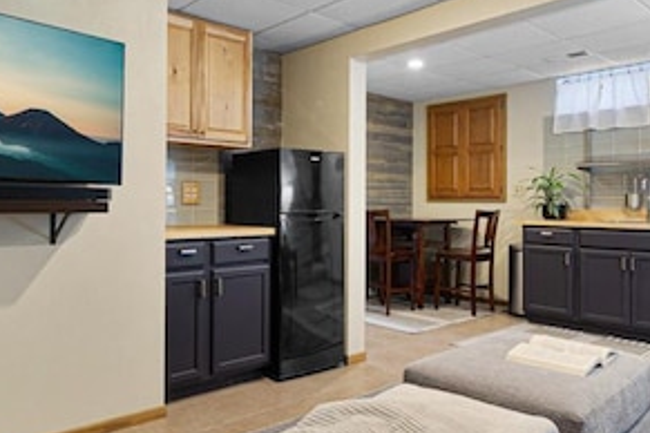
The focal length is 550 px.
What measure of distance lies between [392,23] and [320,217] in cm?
136

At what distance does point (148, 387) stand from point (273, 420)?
66 cm

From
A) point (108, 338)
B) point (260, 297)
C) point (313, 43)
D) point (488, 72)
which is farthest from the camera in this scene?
point (488, 72)

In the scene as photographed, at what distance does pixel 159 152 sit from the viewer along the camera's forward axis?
9.01ft

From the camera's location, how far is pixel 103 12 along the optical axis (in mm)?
2511

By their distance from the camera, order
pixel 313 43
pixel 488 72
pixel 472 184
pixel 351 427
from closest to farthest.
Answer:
pixel 351 427
pixel 313 43
pixel 488 72
pixel 472 184

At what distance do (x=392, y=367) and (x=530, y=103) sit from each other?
332cm

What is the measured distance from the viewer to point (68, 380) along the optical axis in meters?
2.40

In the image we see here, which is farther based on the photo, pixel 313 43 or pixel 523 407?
pixel 313 43

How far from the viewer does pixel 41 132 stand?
2.17 meters

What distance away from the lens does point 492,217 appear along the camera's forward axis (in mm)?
5674

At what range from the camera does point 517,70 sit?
17.0ft

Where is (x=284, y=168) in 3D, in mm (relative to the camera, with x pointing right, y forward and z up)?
(-284, 3457, 306)

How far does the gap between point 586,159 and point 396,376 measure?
122 inches

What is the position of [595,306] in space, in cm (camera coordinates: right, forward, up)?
(216, 479, -74)

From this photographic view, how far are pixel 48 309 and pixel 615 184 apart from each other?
4908 millimetres

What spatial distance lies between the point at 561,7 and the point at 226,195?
2308 mm

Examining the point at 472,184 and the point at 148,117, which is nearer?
the point at 148,117

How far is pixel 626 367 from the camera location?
228 cm

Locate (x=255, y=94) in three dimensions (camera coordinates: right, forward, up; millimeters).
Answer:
(-573, 4213, 951)

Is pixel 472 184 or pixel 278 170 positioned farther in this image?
pixel 472 184

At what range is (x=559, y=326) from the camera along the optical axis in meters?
5.06

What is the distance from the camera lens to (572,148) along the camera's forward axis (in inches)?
217
